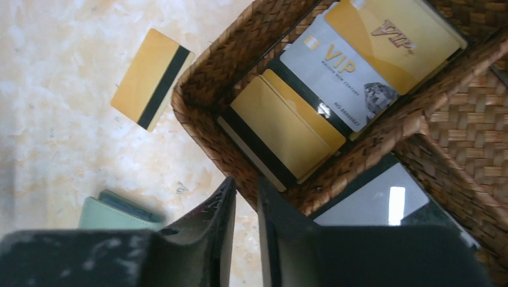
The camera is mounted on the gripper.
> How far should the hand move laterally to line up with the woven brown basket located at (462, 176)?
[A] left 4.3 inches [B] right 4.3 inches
[B] right 4.3 inches
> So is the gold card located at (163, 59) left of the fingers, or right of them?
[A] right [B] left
[B] left
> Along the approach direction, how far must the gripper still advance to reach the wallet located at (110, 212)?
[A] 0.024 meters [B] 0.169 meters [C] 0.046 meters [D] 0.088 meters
[A] 0.024 meters
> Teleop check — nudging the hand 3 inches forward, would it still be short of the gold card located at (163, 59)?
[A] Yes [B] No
[A] Yes
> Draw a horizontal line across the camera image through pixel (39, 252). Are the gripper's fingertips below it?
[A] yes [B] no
[B] no
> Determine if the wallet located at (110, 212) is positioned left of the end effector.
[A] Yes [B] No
[A] Yes
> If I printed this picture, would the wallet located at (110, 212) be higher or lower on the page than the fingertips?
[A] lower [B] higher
[A] lower
